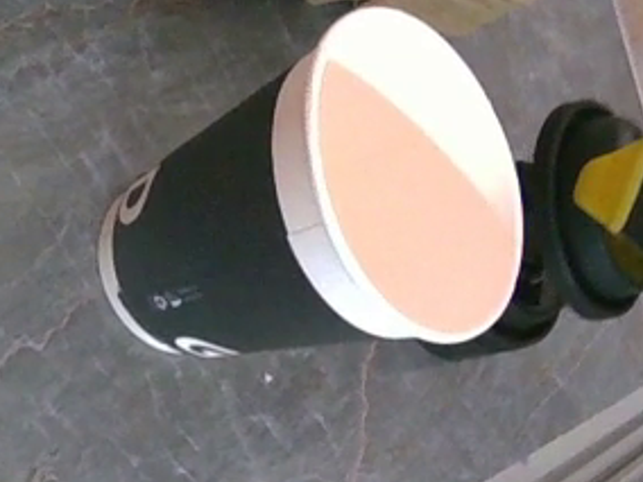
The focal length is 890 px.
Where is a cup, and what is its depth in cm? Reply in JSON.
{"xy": [345, 207], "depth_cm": 20.6}
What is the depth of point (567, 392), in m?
0.481
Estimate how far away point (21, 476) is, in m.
0.252
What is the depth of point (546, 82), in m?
0.541
